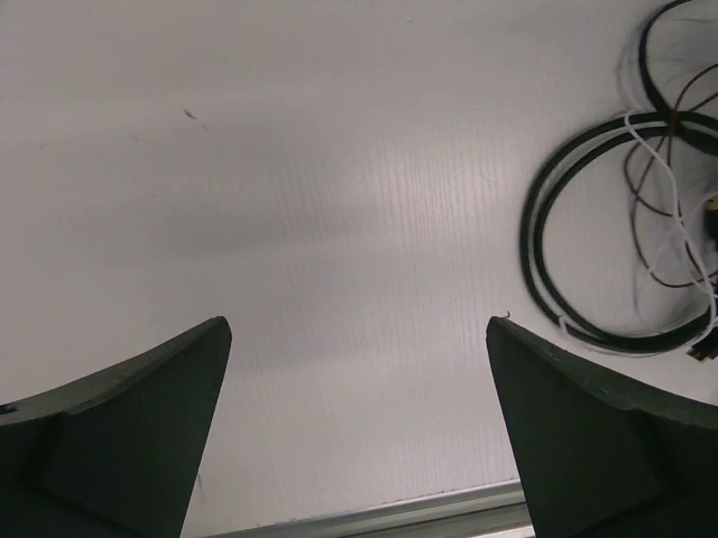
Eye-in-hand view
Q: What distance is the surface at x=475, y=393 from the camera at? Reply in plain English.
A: The camera is 29.4 cm from the surface at x=475, y=393.
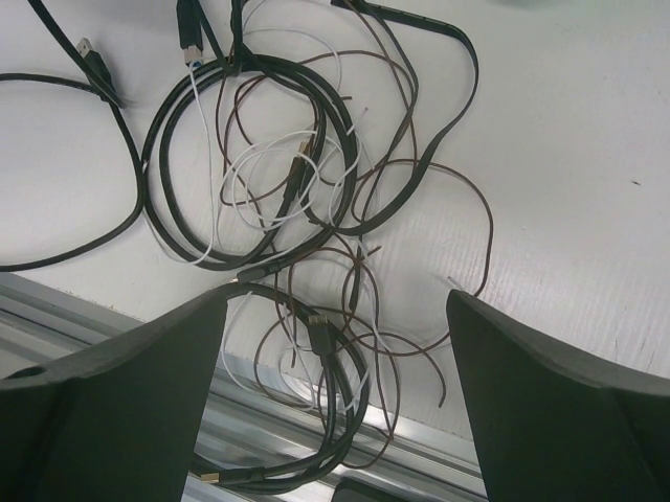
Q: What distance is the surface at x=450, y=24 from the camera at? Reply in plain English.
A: The camera is 26.9 cm from the surface at x=450, y=24.
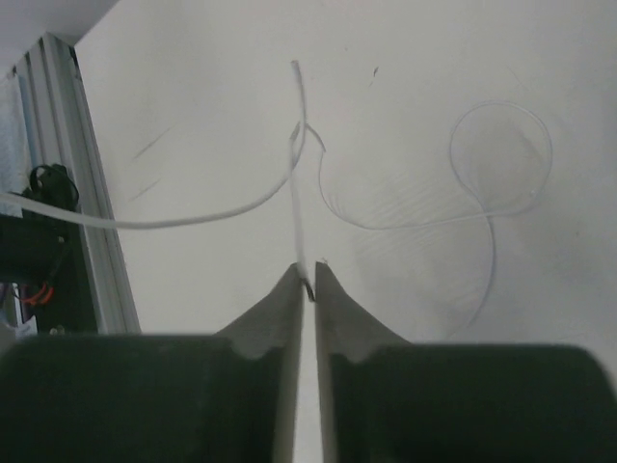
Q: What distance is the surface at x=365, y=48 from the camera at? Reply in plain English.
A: The camera is 27.6 cm from the surface at x=365, y=48.
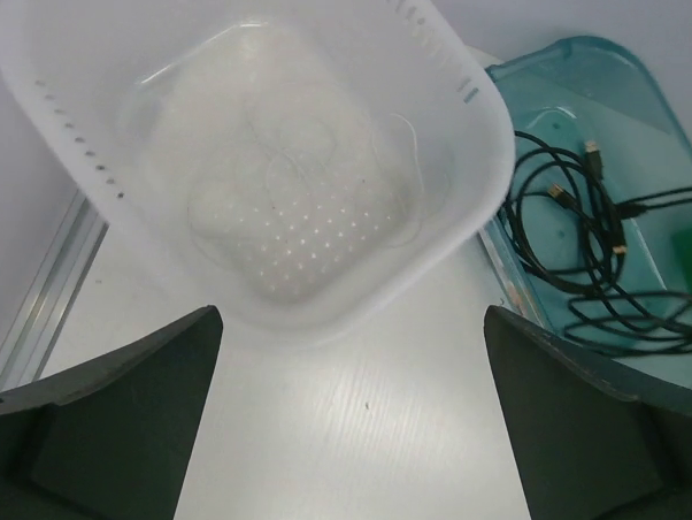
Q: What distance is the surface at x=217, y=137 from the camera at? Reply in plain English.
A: The camera is 46.5 cm from the surface at x=217, y=137.
